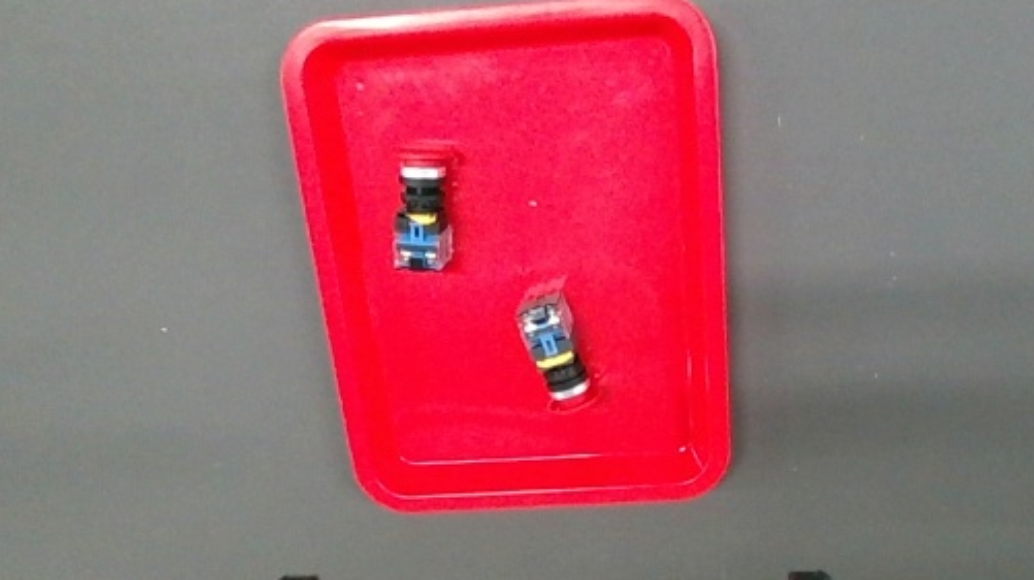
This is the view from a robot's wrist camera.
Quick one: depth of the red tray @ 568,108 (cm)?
51.3 cm
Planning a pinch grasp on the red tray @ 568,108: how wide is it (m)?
0.266 m
